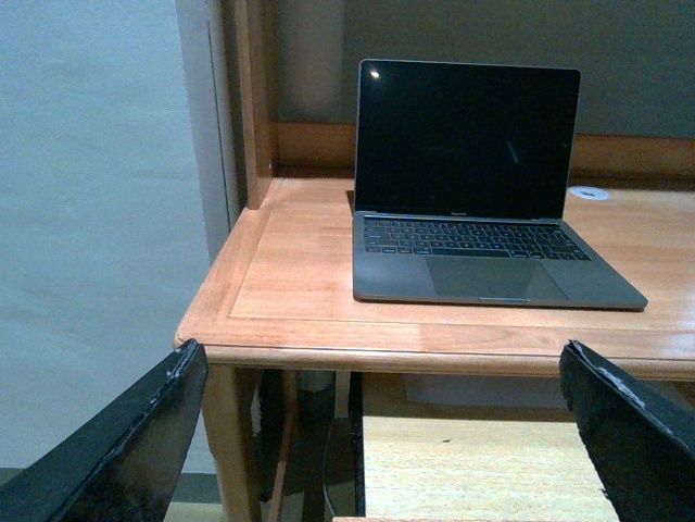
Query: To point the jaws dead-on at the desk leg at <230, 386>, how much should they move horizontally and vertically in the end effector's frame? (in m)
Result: 0.118 m left, then 0.231 m down
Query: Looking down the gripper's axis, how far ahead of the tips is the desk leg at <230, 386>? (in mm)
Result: 219 mm
